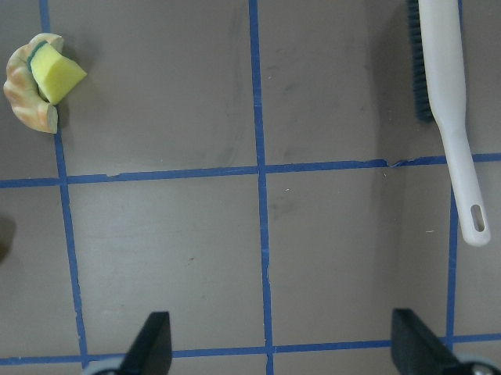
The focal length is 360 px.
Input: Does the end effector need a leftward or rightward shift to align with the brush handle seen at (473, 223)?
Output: right
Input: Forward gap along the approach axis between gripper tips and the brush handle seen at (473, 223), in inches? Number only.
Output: 8.1
